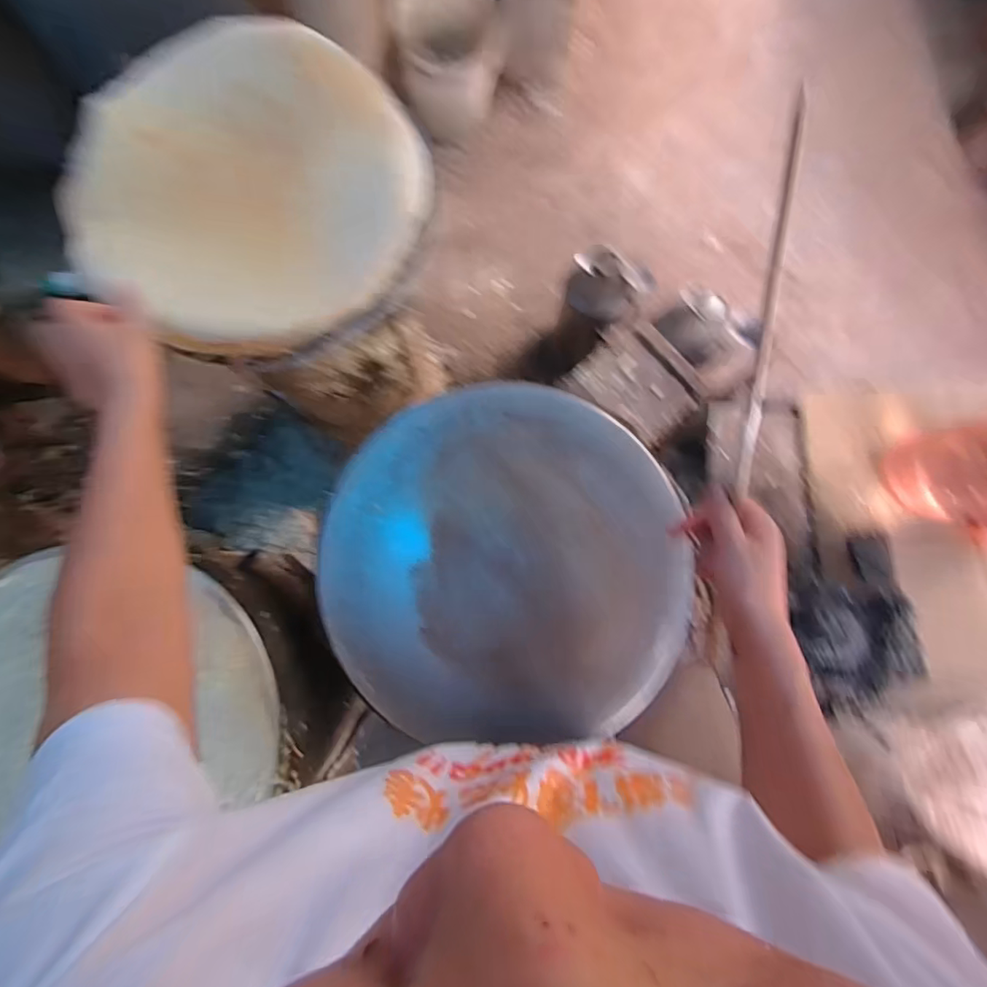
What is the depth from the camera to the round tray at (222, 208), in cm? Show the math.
Opposite edges: (58, 187), (433, 187)
Real size across the line of sight ≈ 39.1 cm
Size in the image = 433 - 58 = 375 px
Focal length ≈ 520 px
Depth = focal length · real size / size in the image = 520 · 39.1 / 375 = 54.2 cm
